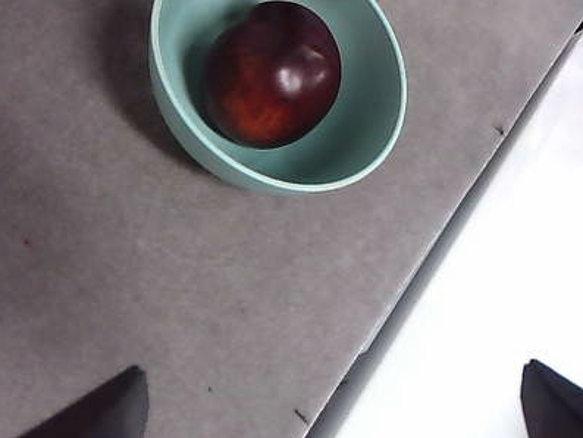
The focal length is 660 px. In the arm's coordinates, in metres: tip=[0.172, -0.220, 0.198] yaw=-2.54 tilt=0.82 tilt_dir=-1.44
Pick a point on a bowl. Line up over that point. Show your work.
Bowl: at (363, 155)
Going straight down, the gripper lands at: (151, 431)
Gap right in the image ≈ 0.073 m
Gap up in the image ≈ 0.117 m
Image right, in the arm's axes = (cos(yaw), sin(yaw)) = (cos(-2.54), sin(-2.54)) = (-0.824, -0.566)
Image up, in the arm's axes = (-sin(yaw), cos(yaw)) = (0.566, -0.824)
Move = gap right × image right + gap up × image up = 0.073 × (-0.824, -0.566) + 0.117 × (0.566, -0.824) = (0.006, -0.138) m
New position = tip + move = (0.172, -0.220) + (0.006, -0.138) = (0.178, -0.358) m
Distance to move = √(0.006² + (-0.138)²) = 0.138 m
Lined up before the move (within 0.02 m)? 0.138 ≥ 0.02, so no
